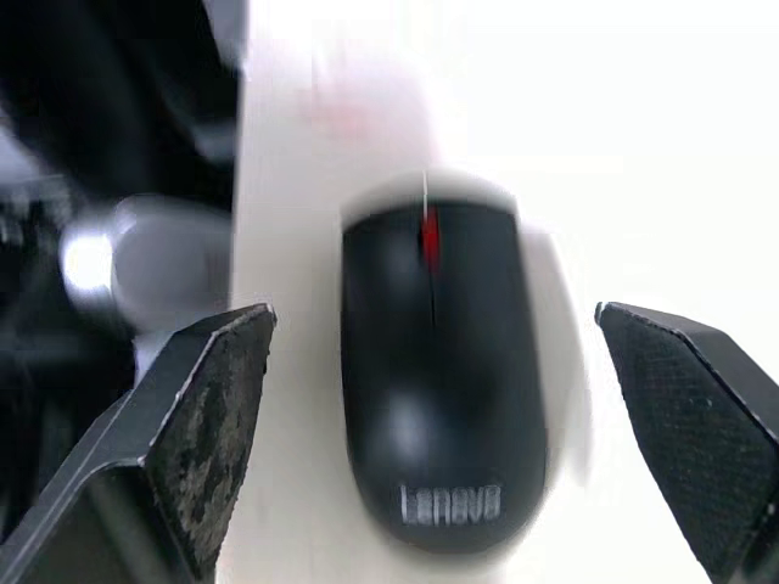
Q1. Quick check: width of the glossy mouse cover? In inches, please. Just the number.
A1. 2.3

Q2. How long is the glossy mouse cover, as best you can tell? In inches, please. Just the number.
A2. 3.9

